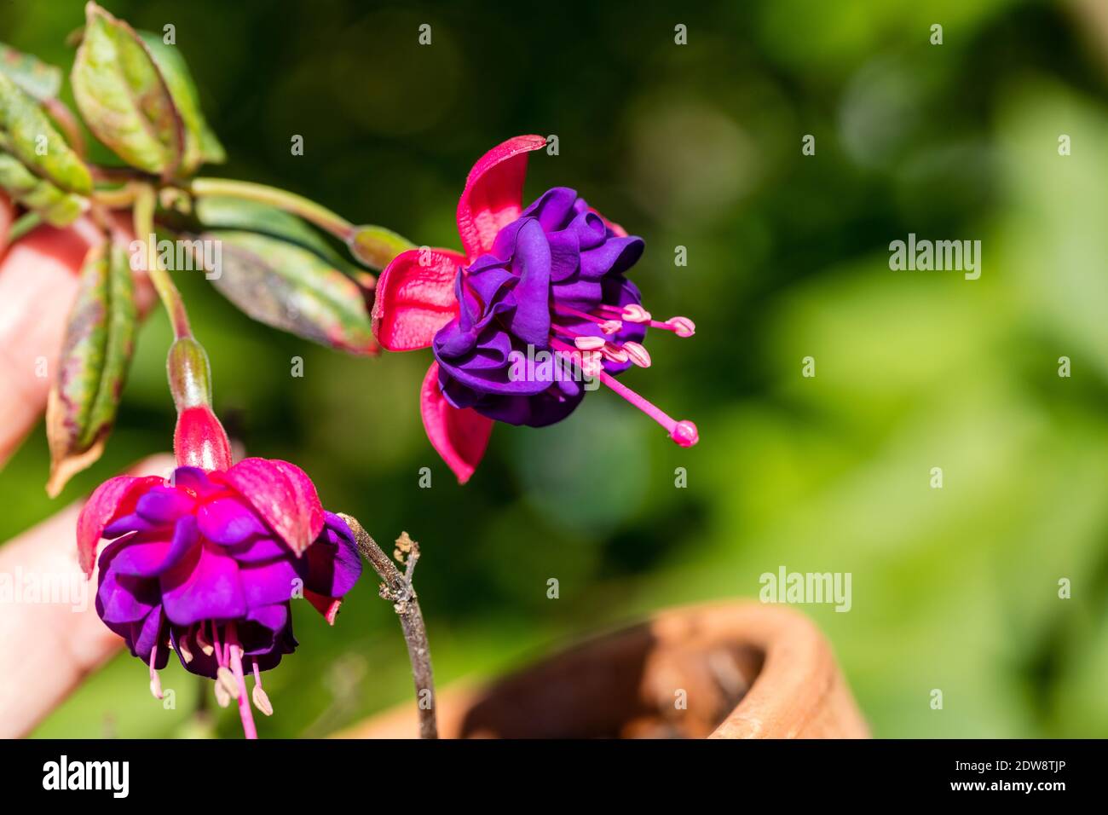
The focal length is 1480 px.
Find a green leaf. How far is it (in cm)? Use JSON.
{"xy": [91, 365], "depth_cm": 23.1}
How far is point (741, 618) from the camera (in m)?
0.262
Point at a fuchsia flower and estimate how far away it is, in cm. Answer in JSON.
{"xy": [519, 312], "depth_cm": 20.8}
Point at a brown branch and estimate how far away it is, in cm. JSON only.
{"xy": [406, 613], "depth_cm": 20.6}
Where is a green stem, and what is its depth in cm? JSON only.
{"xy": [277, 201], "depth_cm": 23.5}
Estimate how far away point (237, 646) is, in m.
0.193
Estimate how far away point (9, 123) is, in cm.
22.7
